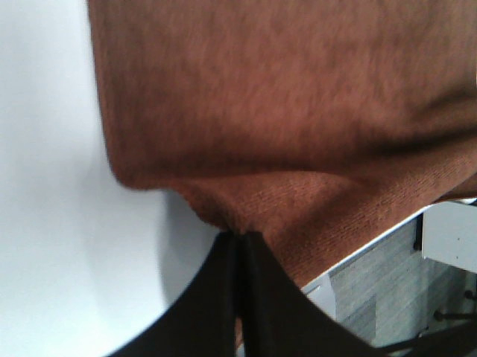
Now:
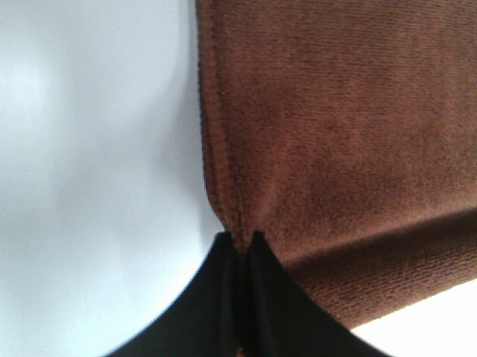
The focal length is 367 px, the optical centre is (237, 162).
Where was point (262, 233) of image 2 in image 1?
moved
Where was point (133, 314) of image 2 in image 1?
out of view
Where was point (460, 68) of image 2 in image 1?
out of view
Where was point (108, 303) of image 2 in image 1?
out of view
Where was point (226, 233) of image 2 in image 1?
on the gripper
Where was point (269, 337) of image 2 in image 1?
on the gripper
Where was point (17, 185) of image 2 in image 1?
out of view
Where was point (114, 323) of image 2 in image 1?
out of view
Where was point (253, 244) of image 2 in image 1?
on the gripper
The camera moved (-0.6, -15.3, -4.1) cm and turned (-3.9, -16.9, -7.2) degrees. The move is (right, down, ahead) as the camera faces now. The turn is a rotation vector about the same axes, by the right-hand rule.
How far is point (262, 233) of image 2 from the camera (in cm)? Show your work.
Match in image 1: it moved, so can't triangulate
Depth by eye ≈ 13.5 cm
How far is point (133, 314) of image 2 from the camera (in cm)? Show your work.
Match in image 1: out of view, so can't triangulate
Depth by eye ≈ 14.3 cm
